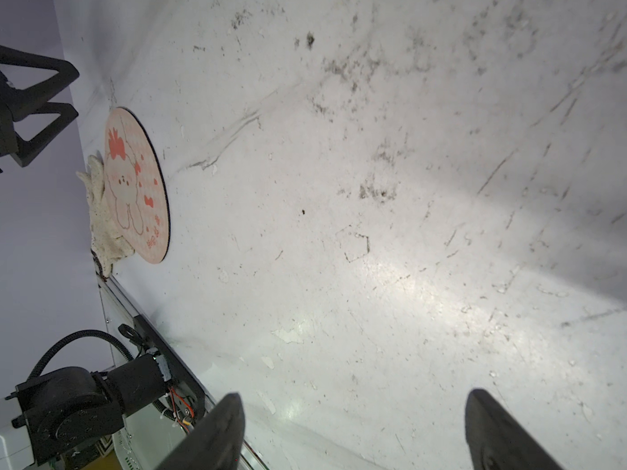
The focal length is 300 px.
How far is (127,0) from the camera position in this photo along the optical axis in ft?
1.035

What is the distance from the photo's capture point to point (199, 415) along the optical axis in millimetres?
422

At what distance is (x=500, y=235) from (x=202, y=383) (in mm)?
398

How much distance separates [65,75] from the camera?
1.087 feet

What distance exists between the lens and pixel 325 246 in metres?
0.197

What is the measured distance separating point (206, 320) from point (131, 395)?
17.5 cm

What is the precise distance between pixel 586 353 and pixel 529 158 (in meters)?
0.076

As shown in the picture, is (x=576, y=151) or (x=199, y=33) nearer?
(x=576, y=151)

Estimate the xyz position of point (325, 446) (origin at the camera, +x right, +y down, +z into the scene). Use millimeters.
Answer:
(11, 160, 243)

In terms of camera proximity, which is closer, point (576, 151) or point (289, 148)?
point (576, 151)

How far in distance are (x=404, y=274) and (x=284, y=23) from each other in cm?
15.3

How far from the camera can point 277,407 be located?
284mm

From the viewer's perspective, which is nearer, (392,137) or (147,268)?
(392,137)

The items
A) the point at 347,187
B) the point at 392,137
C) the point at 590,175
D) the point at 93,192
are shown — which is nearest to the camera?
the point at 590,175

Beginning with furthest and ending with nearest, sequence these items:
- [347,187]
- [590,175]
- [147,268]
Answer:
[147,268] > [347,187] > [590,175]

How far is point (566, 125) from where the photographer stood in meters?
0.098

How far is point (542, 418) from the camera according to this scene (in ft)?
0.405

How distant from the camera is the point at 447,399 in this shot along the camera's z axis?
0.156 m

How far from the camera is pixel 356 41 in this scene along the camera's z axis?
0.151 metres

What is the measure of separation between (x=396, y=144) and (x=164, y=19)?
0.245 m

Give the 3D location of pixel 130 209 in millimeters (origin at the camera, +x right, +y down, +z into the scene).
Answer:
(-236, -31, 431)

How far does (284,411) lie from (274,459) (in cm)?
7.3

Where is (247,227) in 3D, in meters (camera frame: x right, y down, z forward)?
(-0.052, -0.006, 0.255)
